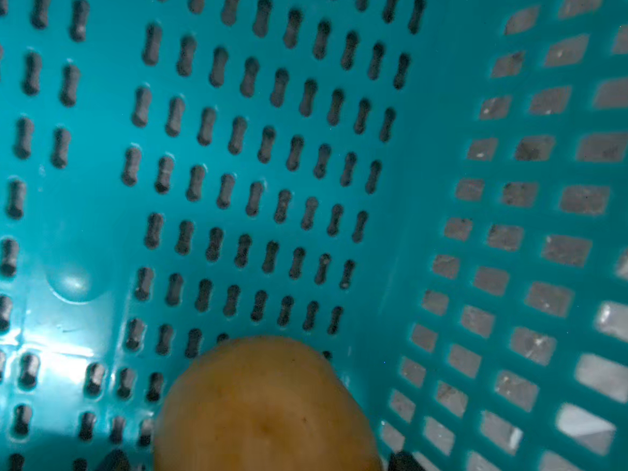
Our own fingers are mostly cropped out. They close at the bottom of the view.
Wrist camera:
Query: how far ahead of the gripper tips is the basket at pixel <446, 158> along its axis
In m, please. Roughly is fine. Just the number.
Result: 0.05
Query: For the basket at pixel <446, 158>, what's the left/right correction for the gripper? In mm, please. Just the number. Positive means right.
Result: 54
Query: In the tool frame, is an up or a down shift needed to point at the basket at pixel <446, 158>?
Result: up
